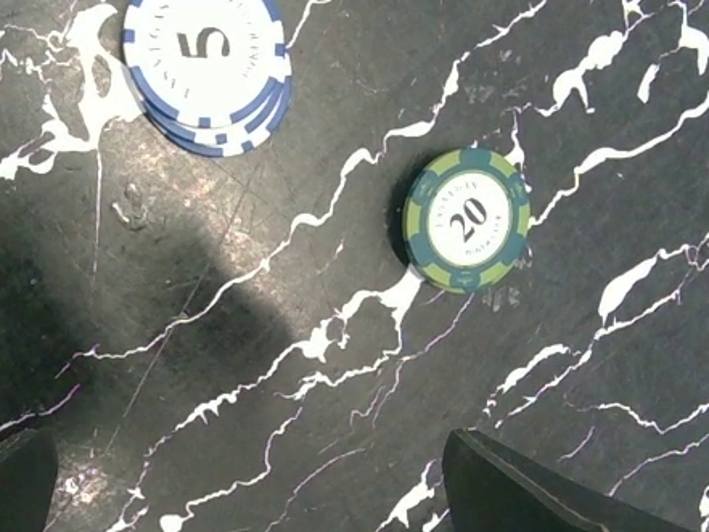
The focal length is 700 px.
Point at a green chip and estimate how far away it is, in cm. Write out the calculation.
Position in the image: (467, 212)
Edge pixels: (467, 148), (467, 291)
Size in the image = 291 - 148 = 143 px
True size: about 4.1 cm
Depth = focal length * true size / size in the image = 700 * 4.1 / 143 = 20.1 cm
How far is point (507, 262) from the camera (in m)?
0.21
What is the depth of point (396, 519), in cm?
23.1
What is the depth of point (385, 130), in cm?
19.8
